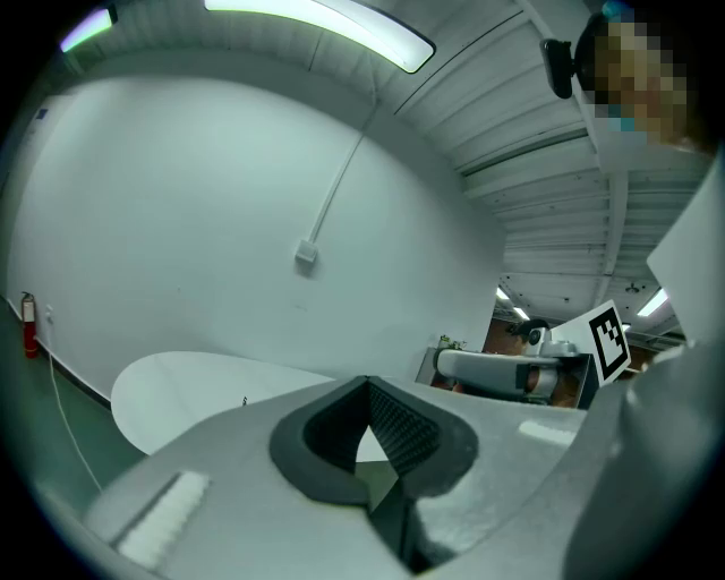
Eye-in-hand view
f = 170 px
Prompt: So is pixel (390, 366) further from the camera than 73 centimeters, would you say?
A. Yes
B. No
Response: A

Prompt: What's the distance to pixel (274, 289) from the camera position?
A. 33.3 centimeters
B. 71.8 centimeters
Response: B

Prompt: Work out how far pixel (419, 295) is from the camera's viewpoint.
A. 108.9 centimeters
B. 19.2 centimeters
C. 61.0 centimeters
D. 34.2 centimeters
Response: A

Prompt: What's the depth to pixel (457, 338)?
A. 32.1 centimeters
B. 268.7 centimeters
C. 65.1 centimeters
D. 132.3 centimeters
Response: D

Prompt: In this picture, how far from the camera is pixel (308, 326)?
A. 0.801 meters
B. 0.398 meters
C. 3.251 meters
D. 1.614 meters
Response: A

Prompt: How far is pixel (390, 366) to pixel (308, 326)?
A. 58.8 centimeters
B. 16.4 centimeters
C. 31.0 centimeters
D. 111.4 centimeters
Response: A

